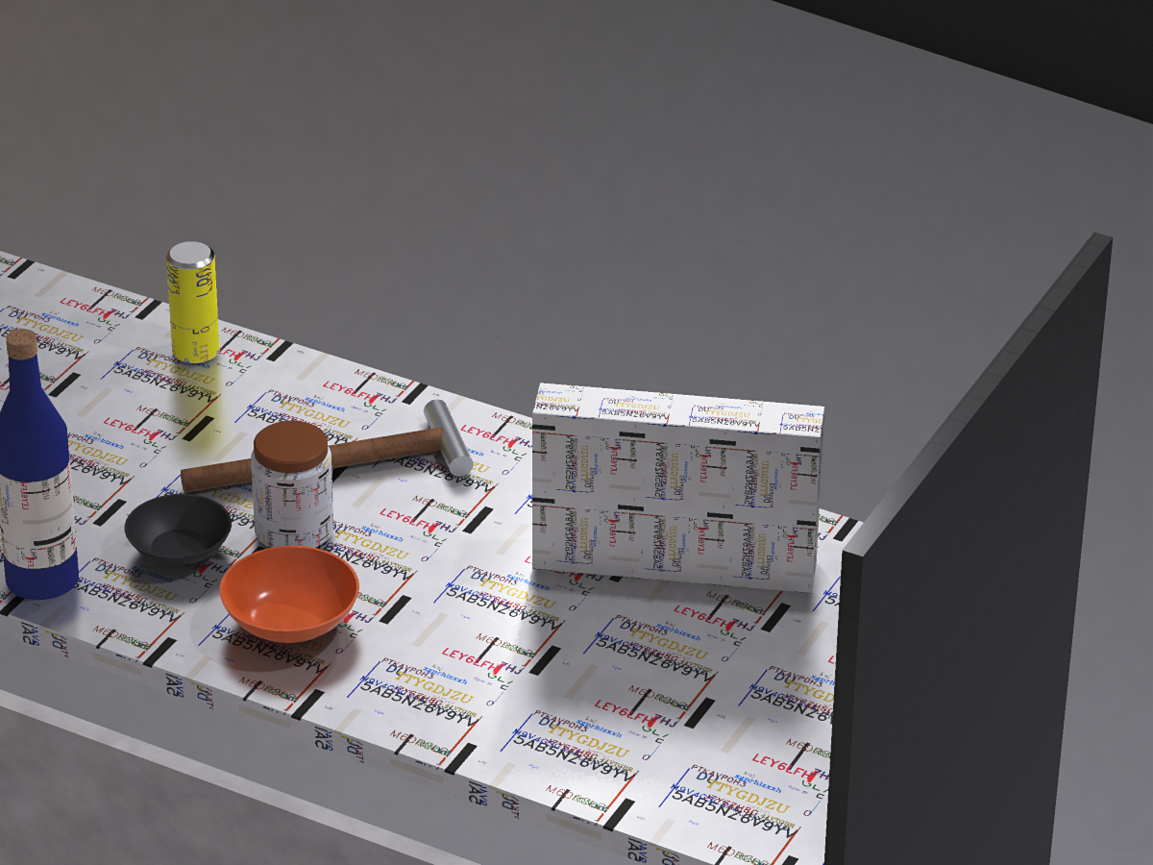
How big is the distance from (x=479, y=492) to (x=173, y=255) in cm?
44.7

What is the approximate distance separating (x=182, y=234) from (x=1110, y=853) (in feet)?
6.532

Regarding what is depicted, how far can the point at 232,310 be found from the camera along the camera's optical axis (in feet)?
20.535

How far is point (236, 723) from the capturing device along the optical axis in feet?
17.853

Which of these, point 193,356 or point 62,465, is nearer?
point 62,465

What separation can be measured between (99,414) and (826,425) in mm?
1851

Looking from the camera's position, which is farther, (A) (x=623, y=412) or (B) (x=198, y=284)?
(B) (x=198, y=284)

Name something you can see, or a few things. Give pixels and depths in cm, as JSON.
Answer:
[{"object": "box", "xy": [676, 487], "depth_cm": 409.5}]

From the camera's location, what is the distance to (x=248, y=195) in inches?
257.24

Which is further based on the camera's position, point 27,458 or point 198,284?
point 198,284

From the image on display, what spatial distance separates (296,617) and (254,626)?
0.273 feet

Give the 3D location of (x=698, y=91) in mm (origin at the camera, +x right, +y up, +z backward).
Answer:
(206, 578, -6814)

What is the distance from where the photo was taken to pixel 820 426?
405.0cm

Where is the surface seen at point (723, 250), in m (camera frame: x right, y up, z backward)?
(0.236, 0.291, -6.411)

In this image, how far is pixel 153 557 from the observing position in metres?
4.151

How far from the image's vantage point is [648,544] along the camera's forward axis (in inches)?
163.08

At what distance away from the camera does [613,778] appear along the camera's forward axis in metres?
3.909

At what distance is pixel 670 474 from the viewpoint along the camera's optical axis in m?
4.087
